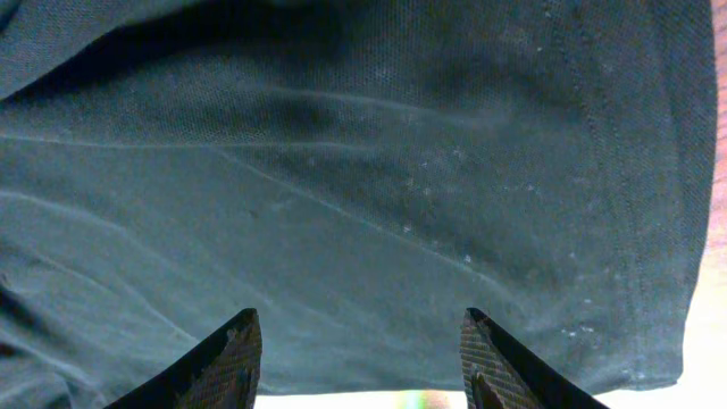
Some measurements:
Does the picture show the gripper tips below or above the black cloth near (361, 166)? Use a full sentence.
The gripper tips appear below the black cloth near (361, 166) in the picture.
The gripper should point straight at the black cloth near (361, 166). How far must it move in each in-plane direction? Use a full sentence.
To line the gripper up with the black cloth near (361, 166), it should move 0.0cm to the right and 2.9cm up.
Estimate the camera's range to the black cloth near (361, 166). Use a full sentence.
The z-distance from the camera to the black cloth near (361, 166) is 13.0cm.
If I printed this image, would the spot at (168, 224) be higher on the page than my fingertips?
Yes.
